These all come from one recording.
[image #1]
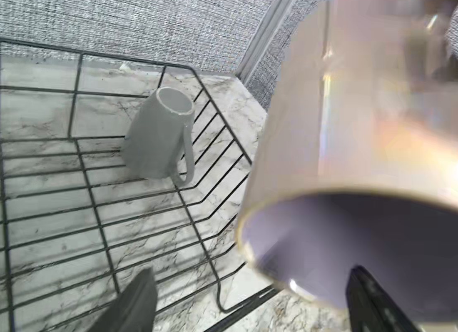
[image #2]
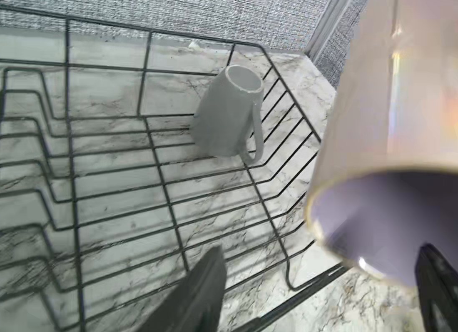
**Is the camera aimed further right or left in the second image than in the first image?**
left

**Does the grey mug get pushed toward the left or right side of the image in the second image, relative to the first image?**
right

